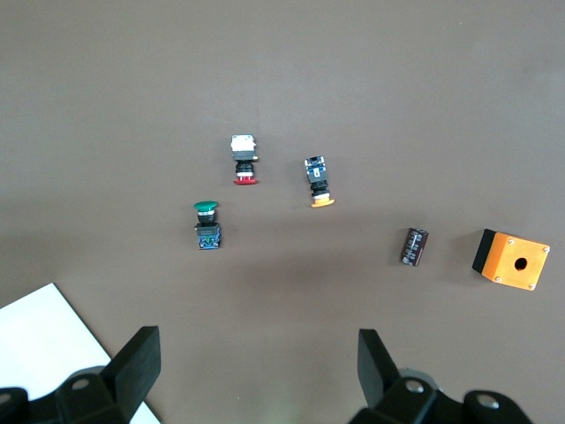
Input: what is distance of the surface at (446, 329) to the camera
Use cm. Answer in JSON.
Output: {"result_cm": 63.0}
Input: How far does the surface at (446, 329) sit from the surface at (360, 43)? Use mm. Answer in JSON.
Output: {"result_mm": 527}
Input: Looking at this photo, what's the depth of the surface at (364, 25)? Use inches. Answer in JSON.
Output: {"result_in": 21.2}
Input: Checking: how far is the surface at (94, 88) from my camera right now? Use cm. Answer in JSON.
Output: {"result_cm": 55.6}
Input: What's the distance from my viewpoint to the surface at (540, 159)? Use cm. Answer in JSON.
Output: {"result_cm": 57.6}
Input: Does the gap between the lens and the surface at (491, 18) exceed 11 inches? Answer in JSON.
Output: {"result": true}
